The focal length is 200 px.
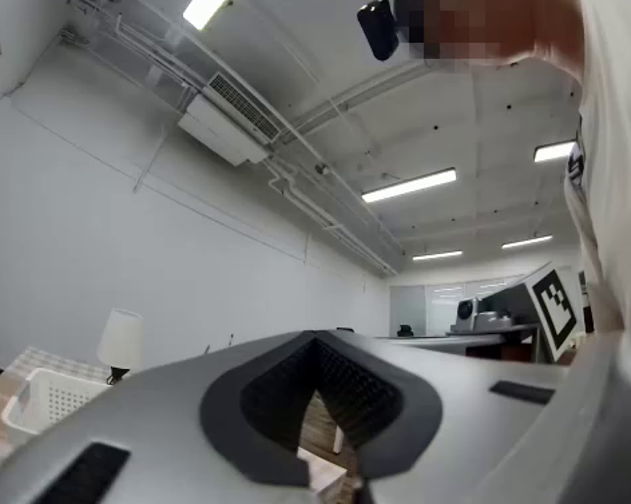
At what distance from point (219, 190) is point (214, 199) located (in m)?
0.148

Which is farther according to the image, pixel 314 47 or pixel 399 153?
pixel 399 153

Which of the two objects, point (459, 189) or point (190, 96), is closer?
point (190, 96)

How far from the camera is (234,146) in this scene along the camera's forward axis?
189.9 centimetres

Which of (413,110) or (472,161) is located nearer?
(413,110)

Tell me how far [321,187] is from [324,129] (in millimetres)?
862

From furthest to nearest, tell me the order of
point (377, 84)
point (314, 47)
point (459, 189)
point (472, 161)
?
point (459, 189)
point (472, 161)
point (377, 84)
point (314, 47)

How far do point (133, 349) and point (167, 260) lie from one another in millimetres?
1531

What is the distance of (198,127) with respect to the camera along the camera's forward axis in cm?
165.9

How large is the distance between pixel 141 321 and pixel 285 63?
232.2 centimetres

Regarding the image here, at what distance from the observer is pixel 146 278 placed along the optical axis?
1548 millimetres

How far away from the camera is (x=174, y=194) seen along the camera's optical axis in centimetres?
179.1

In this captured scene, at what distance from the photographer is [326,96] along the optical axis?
5.622ft

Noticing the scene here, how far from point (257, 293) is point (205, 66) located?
2.716 metres

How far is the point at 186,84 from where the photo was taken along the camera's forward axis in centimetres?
140.9

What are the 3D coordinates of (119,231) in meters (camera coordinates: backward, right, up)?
(-1.370, -1.739, 0.140)

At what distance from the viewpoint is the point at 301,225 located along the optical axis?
10.896ft

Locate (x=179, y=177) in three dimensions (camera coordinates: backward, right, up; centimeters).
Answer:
(-183.4, -146.0, 78.5)

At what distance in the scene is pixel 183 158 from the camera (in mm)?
1860

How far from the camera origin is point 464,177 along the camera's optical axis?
280.2 centimetres

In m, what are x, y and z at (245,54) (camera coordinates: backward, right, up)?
(-1.394, -0.683, 1.930)

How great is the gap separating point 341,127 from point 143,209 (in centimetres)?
246.5

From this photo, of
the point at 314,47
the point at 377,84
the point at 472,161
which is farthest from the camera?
the point at 472,161
